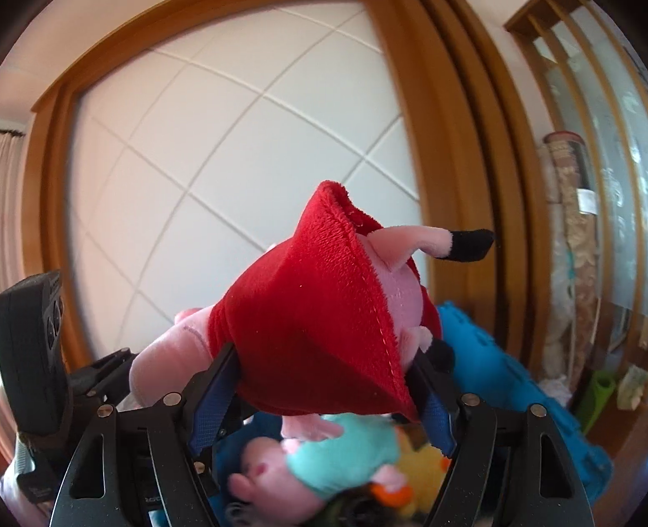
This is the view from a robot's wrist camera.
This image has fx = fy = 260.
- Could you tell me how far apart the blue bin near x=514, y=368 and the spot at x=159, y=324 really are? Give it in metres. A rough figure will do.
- 0.99 m
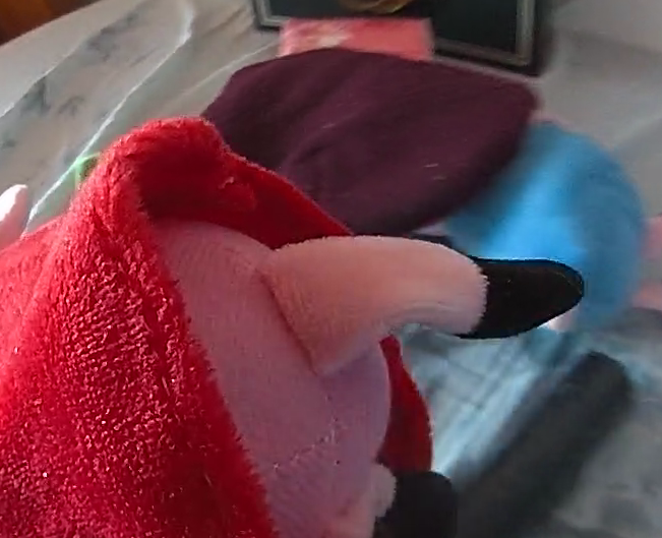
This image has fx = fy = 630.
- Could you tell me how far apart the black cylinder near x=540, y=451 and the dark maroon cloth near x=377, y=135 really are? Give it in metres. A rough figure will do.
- 0.15 m
